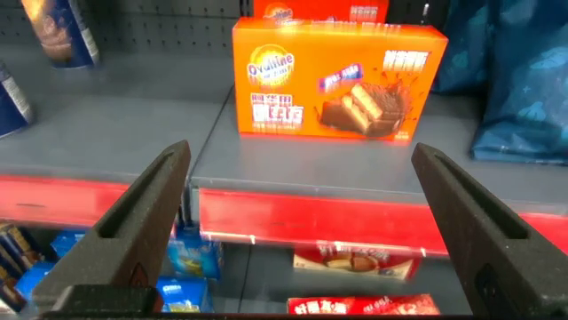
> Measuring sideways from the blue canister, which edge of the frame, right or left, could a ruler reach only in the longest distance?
right
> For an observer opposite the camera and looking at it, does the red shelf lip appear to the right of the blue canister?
no
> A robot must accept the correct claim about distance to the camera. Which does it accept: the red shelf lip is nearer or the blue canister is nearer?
the red shelf lip is nearer
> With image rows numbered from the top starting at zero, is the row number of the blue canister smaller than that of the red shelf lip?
yes
